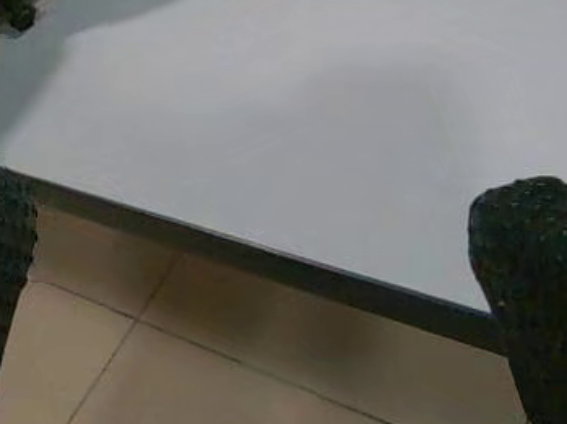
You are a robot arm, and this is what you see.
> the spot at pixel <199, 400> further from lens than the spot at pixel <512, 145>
yes
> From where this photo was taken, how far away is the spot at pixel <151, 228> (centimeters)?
Roughly 21.1 centimeters from the viewpoint.
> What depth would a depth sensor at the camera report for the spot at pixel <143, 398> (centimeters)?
About 94.4 centimeters from the camera.
